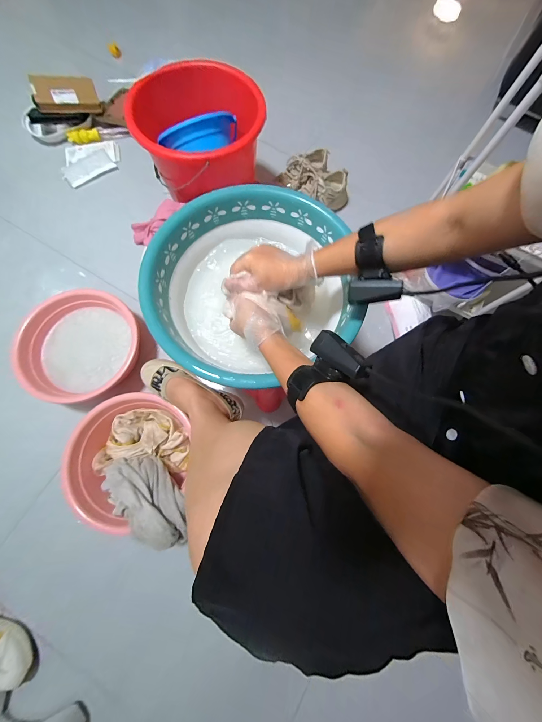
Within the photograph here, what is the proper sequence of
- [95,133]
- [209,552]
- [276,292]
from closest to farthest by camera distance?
[209,552] < [276,292] < [95,133]

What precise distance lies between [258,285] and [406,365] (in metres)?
0.248

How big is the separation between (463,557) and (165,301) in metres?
0.477

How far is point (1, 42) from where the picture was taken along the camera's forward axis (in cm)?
114.2

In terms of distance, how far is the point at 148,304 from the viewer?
41.8 centimetres

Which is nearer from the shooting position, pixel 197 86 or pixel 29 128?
pixel 197 86

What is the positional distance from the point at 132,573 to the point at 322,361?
37.20 inches

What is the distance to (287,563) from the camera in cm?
16.3

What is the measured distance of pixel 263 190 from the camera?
479 mm

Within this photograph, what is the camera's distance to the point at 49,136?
94.7 centimetres

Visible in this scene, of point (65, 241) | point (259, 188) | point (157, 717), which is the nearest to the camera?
point (259, 188)

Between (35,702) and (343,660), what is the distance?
2.818 feet

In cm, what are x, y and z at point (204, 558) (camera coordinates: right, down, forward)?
(-4.0, 12.0, 15.7)

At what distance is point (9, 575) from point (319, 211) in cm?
110.4

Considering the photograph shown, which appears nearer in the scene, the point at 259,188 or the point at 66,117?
the point at 259,188

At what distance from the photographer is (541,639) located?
0.344ft

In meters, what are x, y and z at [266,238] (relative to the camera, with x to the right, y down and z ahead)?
(-0.009, -0.261, 0.552)

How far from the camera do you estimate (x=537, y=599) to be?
110 millimetres

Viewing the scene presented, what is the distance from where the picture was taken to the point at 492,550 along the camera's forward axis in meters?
0.130

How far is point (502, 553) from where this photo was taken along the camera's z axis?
12.6cm

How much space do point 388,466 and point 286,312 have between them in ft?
0.949

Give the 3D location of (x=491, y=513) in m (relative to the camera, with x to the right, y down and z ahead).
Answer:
(0.120, 0.084, 0.142)
